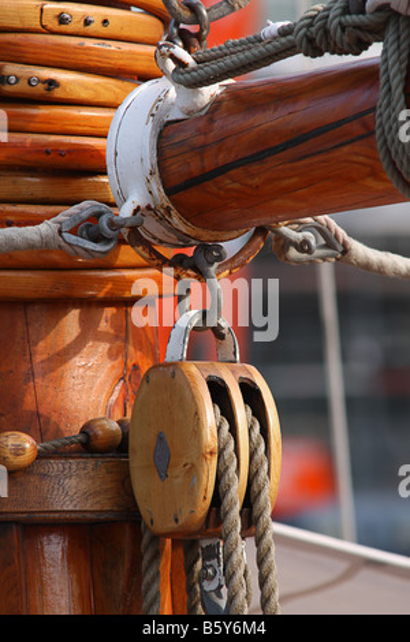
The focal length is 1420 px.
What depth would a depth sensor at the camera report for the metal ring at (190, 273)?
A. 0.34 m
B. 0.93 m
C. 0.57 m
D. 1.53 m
D
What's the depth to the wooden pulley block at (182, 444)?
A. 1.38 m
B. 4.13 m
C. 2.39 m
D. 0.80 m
A
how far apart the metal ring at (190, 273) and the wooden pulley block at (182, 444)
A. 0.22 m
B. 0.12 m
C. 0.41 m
A
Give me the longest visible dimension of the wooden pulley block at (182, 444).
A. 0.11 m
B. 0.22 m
B
